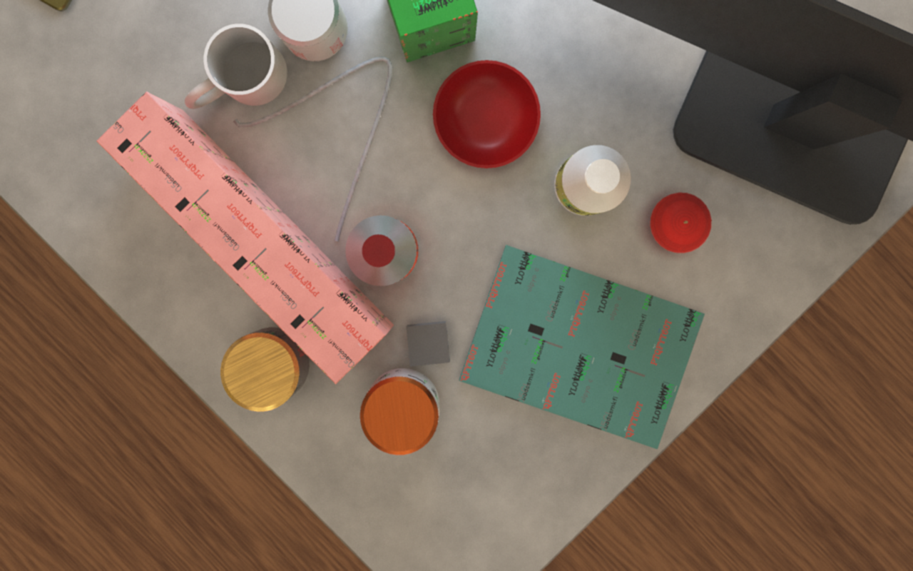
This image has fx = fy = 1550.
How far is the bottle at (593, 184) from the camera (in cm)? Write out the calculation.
True size ~ 6.1 cm
Opposite edges: (577, 151), (607, 211)
Size in the image = sqrt((607 - 577)**2 + (211 - 151)**2) = 67 px
Depth = focal length * true size / size in the image = 1550 * 6.1 / 67 = 141.1 cm
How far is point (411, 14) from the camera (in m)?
1.37
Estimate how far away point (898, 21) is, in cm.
155.3
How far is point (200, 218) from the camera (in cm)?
137.1
